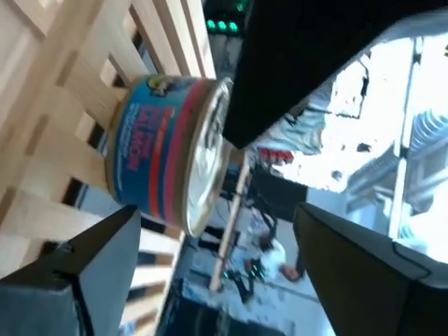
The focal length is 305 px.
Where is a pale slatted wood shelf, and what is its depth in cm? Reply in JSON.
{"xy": [64, 84], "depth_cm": 10.8}
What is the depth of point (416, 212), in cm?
334.9
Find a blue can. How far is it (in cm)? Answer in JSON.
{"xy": [162, 148], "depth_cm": 13.5}
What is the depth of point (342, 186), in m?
3.976
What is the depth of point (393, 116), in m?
3.612
